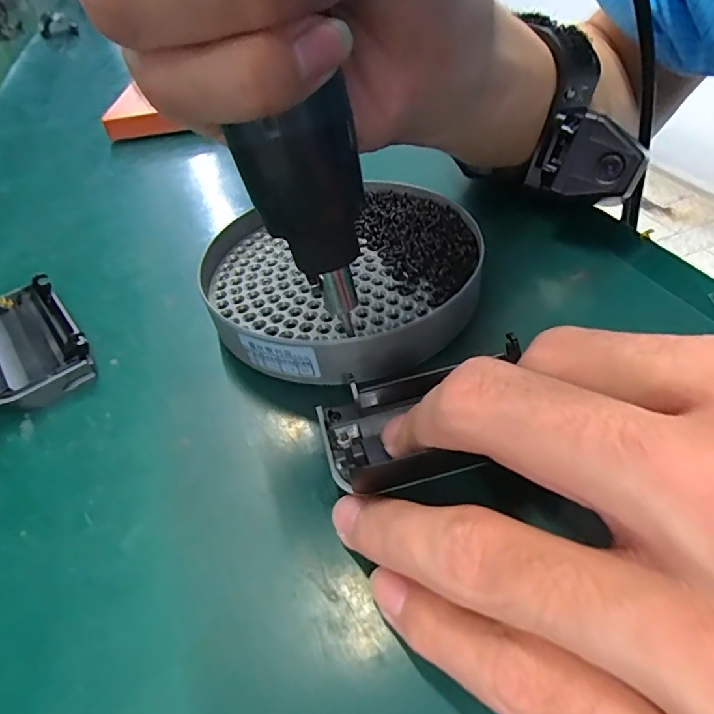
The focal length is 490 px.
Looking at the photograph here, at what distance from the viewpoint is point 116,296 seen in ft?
0.750

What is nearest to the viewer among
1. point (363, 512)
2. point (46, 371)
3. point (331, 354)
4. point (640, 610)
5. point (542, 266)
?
point (640, 610)

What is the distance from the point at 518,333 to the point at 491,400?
0.319ft

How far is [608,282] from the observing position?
196 mm

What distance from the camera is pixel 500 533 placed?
0.289 feet

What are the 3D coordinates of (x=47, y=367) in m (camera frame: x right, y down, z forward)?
(-0.118, 0.004, 0.184)

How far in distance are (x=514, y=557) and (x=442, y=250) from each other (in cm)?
14.0

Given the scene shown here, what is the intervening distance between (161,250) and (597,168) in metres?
0.213

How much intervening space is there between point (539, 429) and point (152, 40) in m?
0.103

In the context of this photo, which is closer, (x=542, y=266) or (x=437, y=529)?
(x=437, y=529)

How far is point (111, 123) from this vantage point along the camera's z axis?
366 millimetres

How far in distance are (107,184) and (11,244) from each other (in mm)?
78

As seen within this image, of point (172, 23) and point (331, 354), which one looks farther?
point (331, 354)

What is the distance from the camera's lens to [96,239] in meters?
0.271

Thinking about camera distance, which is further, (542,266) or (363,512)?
(542,266)

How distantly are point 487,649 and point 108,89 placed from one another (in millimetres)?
569

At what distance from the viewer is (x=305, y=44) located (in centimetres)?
10.0

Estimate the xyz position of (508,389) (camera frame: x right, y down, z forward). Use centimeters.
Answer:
(2.8, 0.6, 9.1)

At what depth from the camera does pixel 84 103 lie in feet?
1.484

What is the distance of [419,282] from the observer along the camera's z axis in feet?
0.632

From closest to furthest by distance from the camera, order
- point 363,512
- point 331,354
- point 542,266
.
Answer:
point 363,512 < point 331,354 < point 542,266

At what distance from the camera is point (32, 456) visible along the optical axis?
0.541 feet

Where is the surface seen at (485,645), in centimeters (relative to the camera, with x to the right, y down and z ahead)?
(2.3, 5.3, 8.9)
